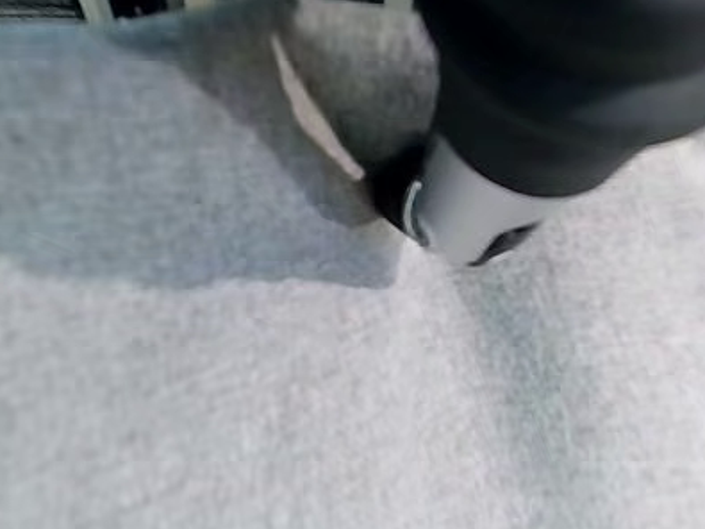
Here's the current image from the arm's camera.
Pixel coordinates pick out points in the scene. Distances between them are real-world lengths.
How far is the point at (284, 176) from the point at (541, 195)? 50 mm
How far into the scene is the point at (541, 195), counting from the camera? 86 mm
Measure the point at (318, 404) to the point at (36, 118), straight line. 73 mm
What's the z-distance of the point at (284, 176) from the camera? 111 mm
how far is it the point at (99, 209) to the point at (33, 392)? 32 mm
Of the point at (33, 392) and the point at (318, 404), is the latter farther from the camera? Yes
